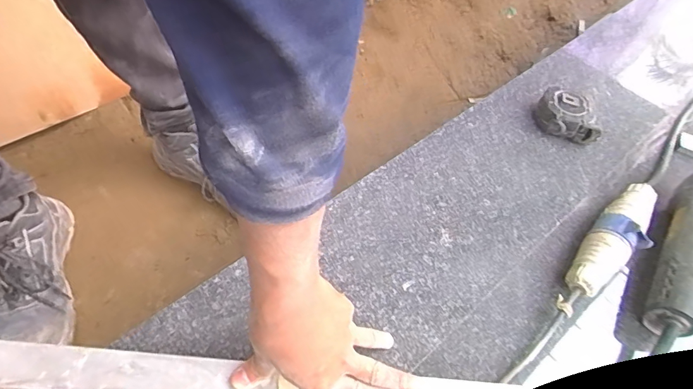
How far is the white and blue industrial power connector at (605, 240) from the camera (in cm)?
51.2
